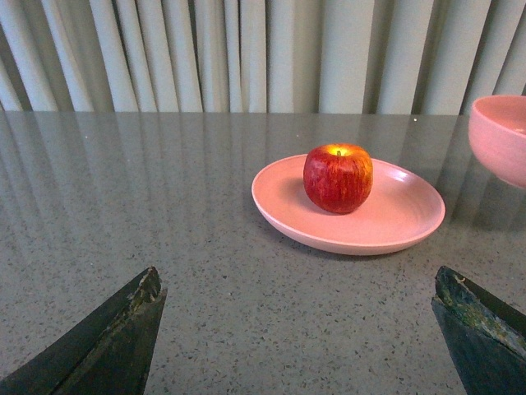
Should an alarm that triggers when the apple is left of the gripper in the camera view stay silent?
yes
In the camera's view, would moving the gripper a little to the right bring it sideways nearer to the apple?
yes
